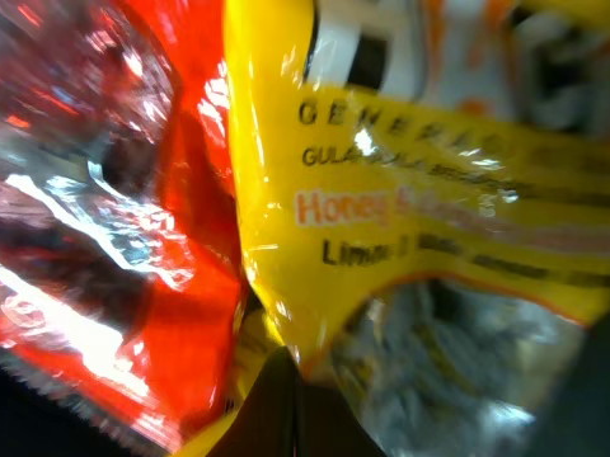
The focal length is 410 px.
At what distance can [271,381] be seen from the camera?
76 mm

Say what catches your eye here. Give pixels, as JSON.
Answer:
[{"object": "glossy yellow plastic packet", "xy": [432, 191]}]

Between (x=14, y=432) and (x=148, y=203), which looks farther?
(x=14, y=432)

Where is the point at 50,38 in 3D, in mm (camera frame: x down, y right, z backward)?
(-35, -47, -73)

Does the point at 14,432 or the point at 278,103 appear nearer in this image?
the point at 278,103

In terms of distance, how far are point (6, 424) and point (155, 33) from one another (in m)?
0.124

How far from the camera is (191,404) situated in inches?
3.54

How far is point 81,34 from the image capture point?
7.3 centimetres

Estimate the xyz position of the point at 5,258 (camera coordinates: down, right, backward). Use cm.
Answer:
(0.7, -6.6, -8.7)

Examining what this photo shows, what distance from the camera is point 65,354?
9.2 cm

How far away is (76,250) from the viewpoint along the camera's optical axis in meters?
0.087

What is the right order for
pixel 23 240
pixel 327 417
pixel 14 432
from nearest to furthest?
1. pixel 327 417
2. pixel 23 240
3. pixel 14 432

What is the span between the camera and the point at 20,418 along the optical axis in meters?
0.123

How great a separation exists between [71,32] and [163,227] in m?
0.040

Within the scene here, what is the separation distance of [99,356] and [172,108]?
5.7cm

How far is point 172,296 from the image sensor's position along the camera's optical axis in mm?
88

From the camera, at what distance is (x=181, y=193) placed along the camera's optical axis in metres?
0.081
